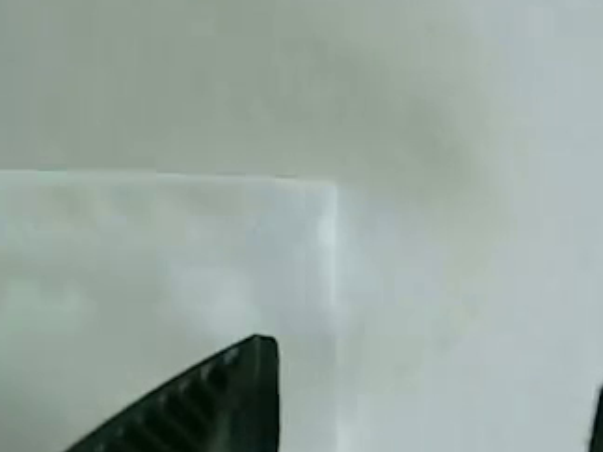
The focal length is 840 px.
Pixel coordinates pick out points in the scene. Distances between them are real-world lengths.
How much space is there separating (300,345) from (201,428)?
0.052m

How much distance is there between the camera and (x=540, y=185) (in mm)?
162

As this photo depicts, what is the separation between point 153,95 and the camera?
0.157 m

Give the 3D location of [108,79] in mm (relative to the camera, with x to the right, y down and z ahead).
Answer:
(-35, -27, 156)

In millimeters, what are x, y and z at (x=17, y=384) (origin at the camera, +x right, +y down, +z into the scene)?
(-53, 30, 159)

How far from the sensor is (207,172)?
15.9 cm

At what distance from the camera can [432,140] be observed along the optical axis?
0.161 meters

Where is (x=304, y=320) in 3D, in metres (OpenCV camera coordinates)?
(0.001, 0.018, 0.160)

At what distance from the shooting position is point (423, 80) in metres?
0.161

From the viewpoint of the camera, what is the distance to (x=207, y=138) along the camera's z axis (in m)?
0.158

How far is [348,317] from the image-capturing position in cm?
16.0

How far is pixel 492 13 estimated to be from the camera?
16.2 centimetres

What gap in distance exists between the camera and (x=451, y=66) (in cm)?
16.1

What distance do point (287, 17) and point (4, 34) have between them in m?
0.051

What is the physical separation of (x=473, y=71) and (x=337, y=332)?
0.057 meters

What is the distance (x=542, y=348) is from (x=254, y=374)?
6.6 cm

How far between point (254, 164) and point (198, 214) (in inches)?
0.56
